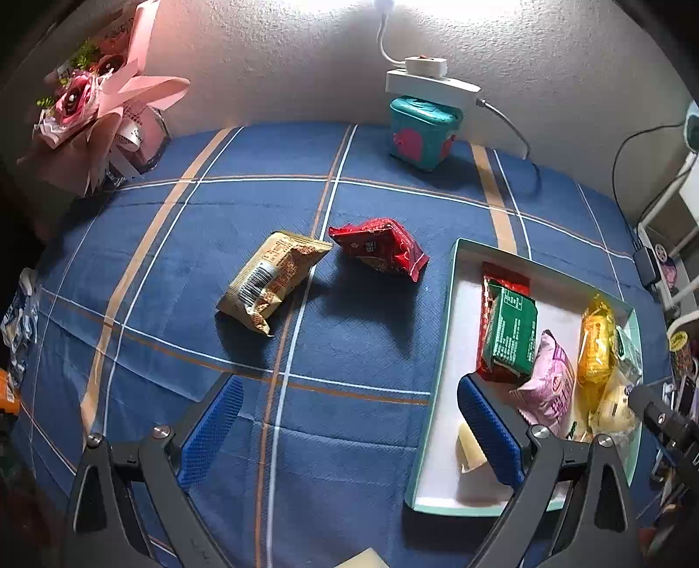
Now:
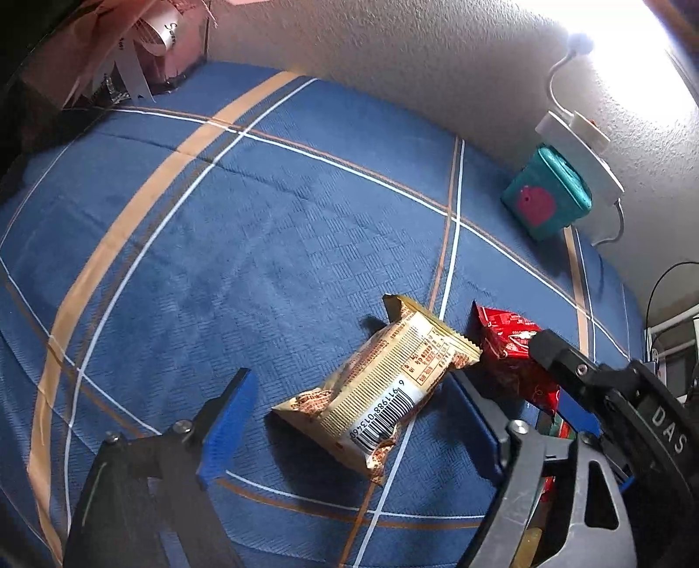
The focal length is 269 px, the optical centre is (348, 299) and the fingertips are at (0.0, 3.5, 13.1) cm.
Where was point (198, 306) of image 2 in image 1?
[183, 272]
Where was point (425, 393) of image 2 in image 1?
[276, 267]
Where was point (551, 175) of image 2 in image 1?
[403, 115]
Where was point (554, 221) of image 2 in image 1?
[427, 148]
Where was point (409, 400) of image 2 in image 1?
[266, 271]
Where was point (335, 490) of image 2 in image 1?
[255, 355]
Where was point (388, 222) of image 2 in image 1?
[283, 199]
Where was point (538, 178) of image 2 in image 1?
[397, 123]
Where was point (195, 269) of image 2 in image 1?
[180, 256]
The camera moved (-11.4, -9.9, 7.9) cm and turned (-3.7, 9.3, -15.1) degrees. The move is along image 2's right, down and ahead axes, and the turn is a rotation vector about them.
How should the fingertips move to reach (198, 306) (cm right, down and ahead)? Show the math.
In image 1: (183, 272)
Lens distortion: too large to triangulate
Estimated depth ~ 13.8 cm
Right of the camera ~ -8.6 cm
Down from the camera ~ 0.4 cm
Offset = (right, down, depth) - fingertips = (-8.6, 0.4, 13.8) - (0.0, 3.5, 13.1) = (-8.6, -3.1, 0.7) cm
If I closed now, would that point be between the fingertips? no
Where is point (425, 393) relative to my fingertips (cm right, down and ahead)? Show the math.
In image 1: (276, 267)
Lens distortion: small
Corrected for the turn = (276, 267) rotated by (3.7, -9.3, 15.1) degrees = (240, 222)
Parallax in x = 240 - 425 = -185 px
Pixels from centre = 240 - 348 = -108 px
Depth = (focal length * move right - pixels from centre * move ahead) / parallax = (269 * (-11.4) - (-108) * 7.9) / (-185) = (-3066.6 - (-853.2)) / (-185) = -2213.4 / (-185) = 12.0 cm
Right of the camera ~ 3.7 cm
Down from the camera ~ 4.5 cm
Offset = (right, down, depth) - fingertips = (3.7, 4.5, 12.0) - (0.0, 3.5, 13.1) = (3.7, 1.0, -1.1) cm
If I closed now, would that point be between the fingertips? maybe
